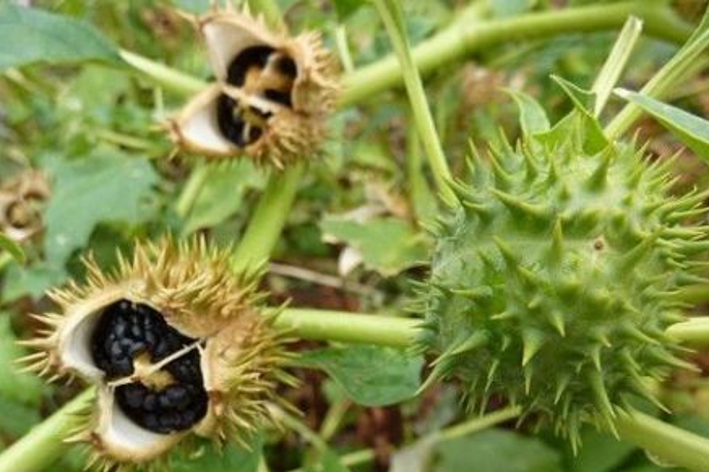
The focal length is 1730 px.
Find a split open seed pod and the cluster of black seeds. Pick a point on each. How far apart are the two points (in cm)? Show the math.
Split open seed pod: at (163, 354), depth ≈ 30.3 cm
Cluster of black seeds: at (158, 344), depth ≈ 30.5 cm
Offset in the image plane ≈ 0.2 cm
Depth offset = 30.5 − 30.3 = 0.2 cm
Distance = √(offset in the image plane² + depth offset²) = √(0.2² + 0.2²) = 0.3 cm
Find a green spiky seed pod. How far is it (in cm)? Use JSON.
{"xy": [558, 281], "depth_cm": 26.0}
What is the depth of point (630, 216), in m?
0.261
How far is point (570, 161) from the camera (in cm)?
26.7
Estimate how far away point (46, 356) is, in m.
0.298
